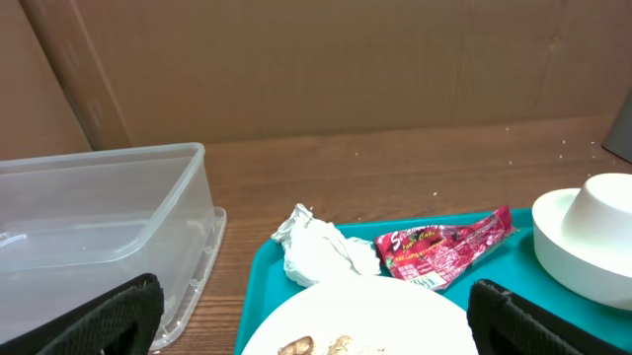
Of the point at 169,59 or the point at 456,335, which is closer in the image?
the point at 456,335

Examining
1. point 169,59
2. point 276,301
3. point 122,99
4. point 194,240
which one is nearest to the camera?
point 276,301

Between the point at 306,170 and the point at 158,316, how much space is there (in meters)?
0.417

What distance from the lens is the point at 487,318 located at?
8.6cm

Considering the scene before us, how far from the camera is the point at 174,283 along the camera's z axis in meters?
0.281

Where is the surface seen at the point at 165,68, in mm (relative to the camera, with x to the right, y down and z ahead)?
(-276, -200, 579)

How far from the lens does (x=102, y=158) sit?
376 mm

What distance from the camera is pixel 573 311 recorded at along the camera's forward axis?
254 mm

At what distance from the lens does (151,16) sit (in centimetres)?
53.5

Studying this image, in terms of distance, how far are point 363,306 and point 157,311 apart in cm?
19.8

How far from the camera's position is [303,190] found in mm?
456

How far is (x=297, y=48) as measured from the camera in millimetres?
546

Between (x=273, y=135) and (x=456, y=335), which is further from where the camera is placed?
(x=273, y=135)

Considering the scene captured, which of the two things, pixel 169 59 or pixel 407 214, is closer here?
pixel 407 214

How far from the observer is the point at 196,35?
545mm

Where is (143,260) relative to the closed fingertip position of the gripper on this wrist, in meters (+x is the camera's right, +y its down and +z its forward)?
(-0.125, 0.026, 0.137)

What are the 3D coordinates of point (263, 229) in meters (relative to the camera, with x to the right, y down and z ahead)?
(-0.066, 0.061, 0.390)

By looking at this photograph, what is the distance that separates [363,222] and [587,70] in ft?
1.593

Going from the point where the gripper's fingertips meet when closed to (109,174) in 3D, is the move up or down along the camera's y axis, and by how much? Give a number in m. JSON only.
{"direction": "up", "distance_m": 0.039}

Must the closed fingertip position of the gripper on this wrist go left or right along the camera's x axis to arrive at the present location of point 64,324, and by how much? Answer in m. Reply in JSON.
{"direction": "left", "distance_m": 0.049}

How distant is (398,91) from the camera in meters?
0.571

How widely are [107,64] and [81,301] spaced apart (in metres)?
0.505

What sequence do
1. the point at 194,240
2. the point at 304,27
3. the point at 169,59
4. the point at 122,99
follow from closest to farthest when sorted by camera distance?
the point at 194,240 < the point at 304,27 < the point at 169,59 < the point at 122,99

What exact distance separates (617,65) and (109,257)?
0.750 meters

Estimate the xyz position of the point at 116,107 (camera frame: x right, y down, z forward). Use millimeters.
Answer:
(-396, -139, 626)

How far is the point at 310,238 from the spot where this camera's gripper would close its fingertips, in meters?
0.206

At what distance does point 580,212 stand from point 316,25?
0.442 m
